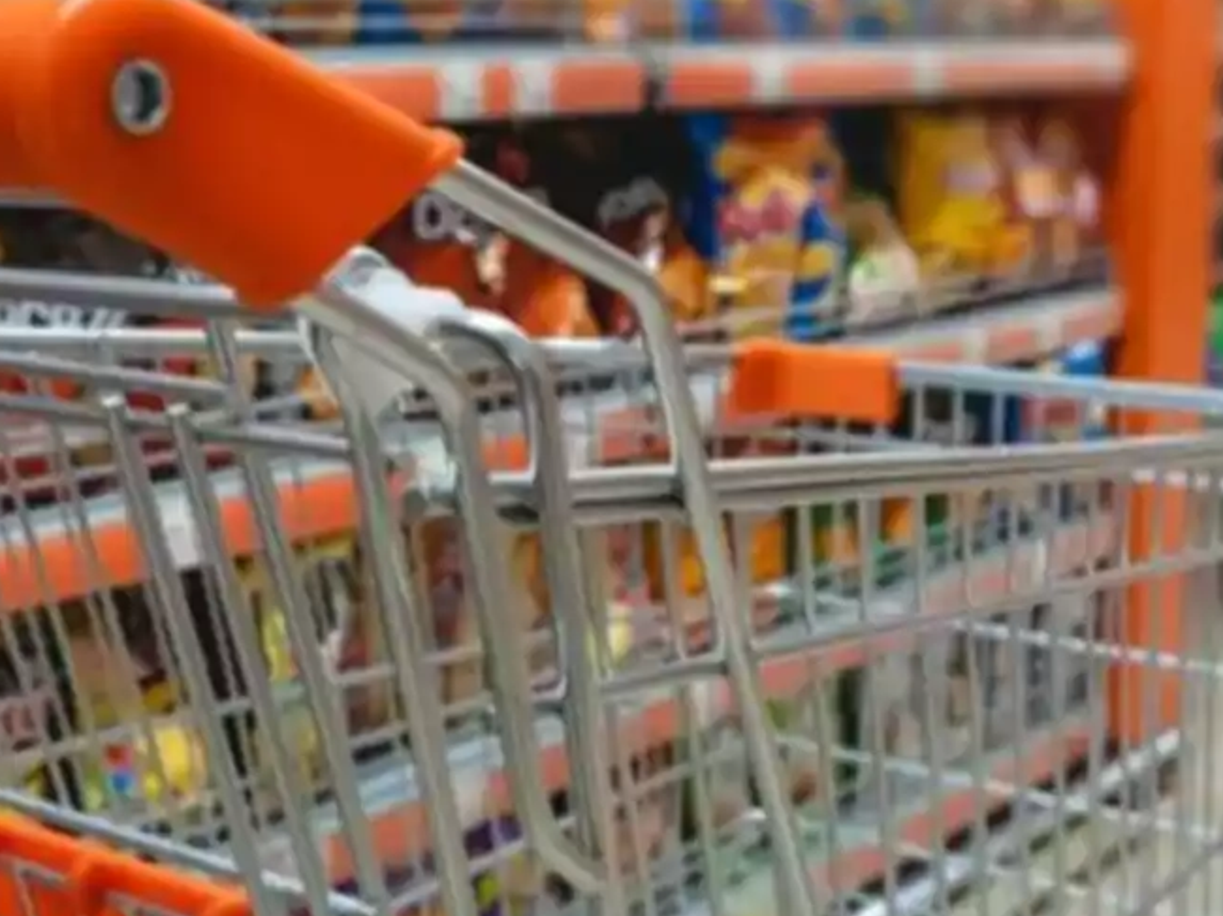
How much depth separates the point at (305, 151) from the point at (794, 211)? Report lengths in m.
The point at (794, 211) is farther by 1.93m.
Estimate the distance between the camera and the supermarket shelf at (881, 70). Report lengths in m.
It's roughly 3.60m from the lens.
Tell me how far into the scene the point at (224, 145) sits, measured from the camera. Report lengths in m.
Roughly 1.62m from the viewpoint.
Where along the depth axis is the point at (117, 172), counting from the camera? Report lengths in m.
I'd say 1.60m.
